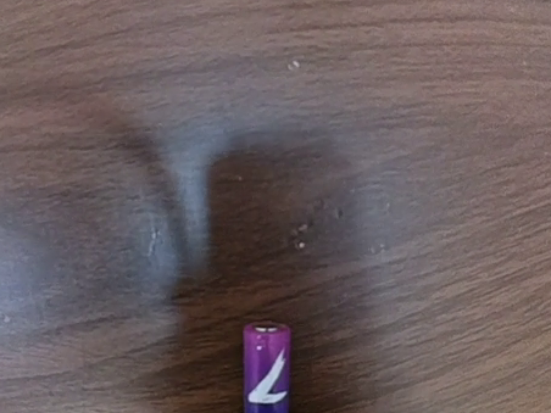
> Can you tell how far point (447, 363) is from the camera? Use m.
0.097
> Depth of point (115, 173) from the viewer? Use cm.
9.6
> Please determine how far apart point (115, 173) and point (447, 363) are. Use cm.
9.8
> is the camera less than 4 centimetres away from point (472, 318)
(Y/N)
N
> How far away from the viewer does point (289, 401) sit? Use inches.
3.4
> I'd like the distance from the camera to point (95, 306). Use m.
0.093
